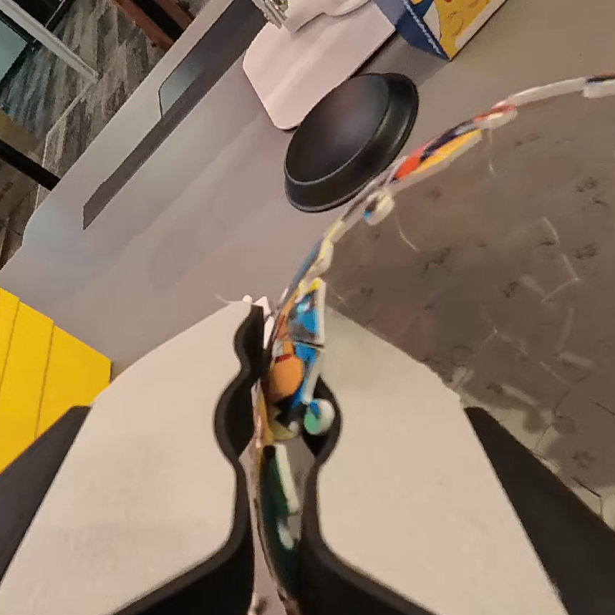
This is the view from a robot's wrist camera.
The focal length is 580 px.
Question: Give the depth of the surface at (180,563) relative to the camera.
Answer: around 2.6 inches

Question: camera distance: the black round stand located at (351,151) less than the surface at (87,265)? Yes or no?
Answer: yes

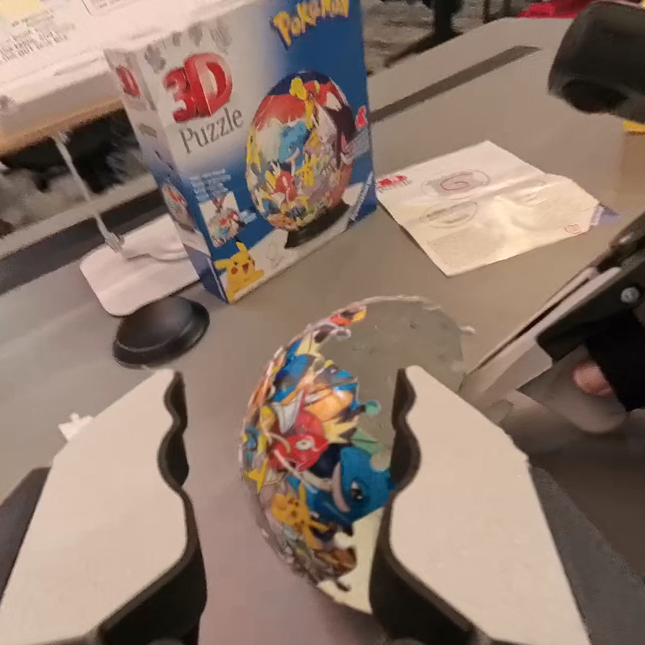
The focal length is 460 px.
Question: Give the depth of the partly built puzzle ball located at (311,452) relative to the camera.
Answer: around 5.7 inches

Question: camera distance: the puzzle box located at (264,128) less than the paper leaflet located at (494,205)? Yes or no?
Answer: yes

